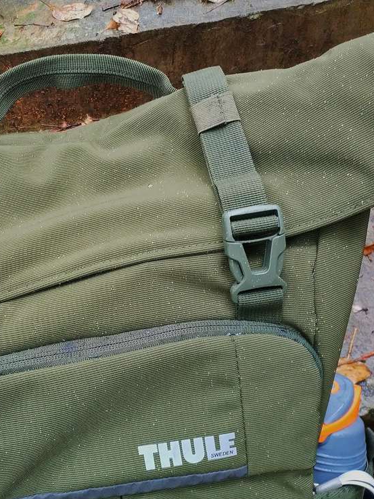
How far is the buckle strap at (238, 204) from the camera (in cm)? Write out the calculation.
Endpoints: (213, 66), (270, 320)
Physical span ≈ 15.2 cm
Apparent span = √((270 − 213)² + (320 − 66)²) = 260 px
Focal length ≈ 640 px
Depth = focal length × physical span / apparent span = 640 × 15.2 / 260 = 37.4 cm
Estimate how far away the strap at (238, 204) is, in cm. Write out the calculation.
Endpoints: (213, 67), (271, 320)
Physical span ≈ 15.2 cm
Apparent span = √((271 − 213)² + (320 − 67)²) = 260 px
Depth = focal length × physical span / apparent span = 640 × 15.2 / 260 = 37.4 cm
